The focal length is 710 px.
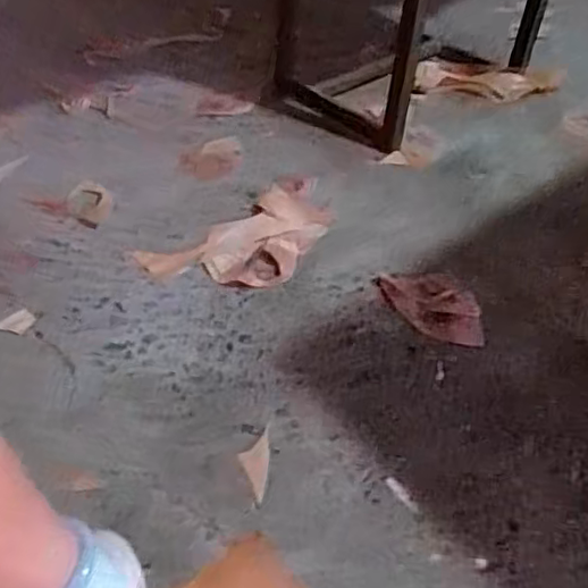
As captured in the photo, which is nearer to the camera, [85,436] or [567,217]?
[85,436]

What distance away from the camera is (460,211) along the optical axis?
1615mm

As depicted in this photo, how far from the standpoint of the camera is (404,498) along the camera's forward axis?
3.448ft

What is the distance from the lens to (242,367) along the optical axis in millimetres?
1194

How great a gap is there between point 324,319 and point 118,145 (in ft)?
2.57

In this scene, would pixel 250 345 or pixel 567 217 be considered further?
pixel 567 217

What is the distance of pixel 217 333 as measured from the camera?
1.24 metres

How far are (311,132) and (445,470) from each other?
36.17 inches

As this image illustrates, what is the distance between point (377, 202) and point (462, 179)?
218 mm

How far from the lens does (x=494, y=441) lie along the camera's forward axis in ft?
3.84

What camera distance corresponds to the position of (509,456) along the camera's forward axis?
3.765ft

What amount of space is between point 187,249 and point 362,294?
0.35 m

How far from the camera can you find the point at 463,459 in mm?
1129

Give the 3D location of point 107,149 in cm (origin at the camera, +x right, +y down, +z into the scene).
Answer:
(-46.7, -36.2, 172.2)

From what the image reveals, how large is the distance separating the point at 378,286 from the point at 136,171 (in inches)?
27.16

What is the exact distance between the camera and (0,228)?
1.38 m

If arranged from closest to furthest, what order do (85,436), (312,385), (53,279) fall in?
(85,436)
(312,385)
(53,279)

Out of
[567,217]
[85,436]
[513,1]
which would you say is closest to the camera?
[85,436]

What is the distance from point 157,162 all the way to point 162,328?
61.0 cm

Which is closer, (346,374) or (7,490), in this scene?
(7,490)

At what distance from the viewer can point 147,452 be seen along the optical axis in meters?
1.04

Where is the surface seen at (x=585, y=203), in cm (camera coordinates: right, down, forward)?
(60.2, -19.0, 151.2)

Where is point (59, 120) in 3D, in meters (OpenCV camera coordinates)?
(-0.609, -0.449, 1.776)
